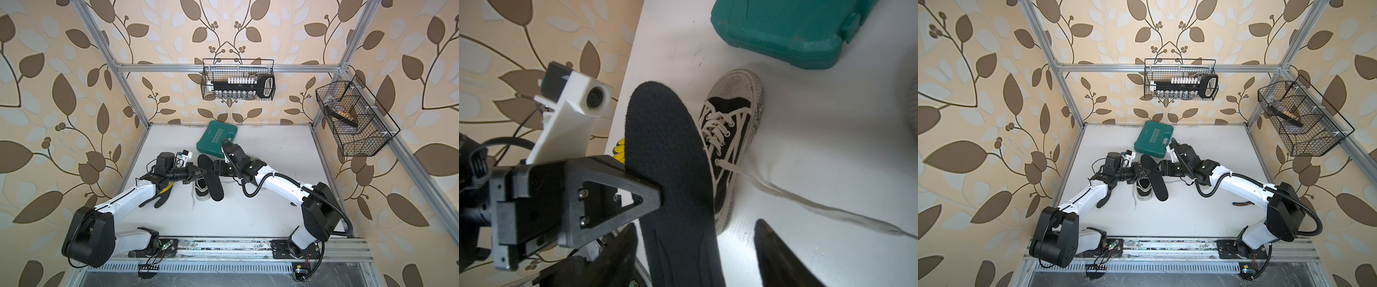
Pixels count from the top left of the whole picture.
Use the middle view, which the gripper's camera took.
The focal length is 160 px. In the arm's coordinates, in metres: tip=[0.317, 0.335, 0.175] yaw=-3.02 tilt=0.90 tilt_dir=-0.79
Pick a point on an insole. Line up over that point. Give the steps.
Insole: at (669, 161)
Going straight down, the gripper lands at: (765, 201)
Error right in the picture ≈ -0.033 m
Error up in the picture ≈ 0.041 m
Picture right, in the arm's axes = (cos(yaw), sin(yaw)) = (cos(-3.02), sin(-3.02)) = (-0.993, -0.121)
Picture up, in the arm's axes = (-sin(yaw), cos(yaw)) = (0.121, -0.993)
Move = error right · picture right + error up · picture up = -0.033 · (-0.993, -0.121) + 0.041 · (0.121, -0.993) = (0.038, -0.037) m
New position = tip + move = (0.317, 0.335) + (0.038, -0.037) = (0.355, 0.298) m
Distance to move = √(0.038² + (-0.037)²) = 0.053 m
Lined up to begin with (within 0.02 m)? 0.053 ≥ 0.02, so no
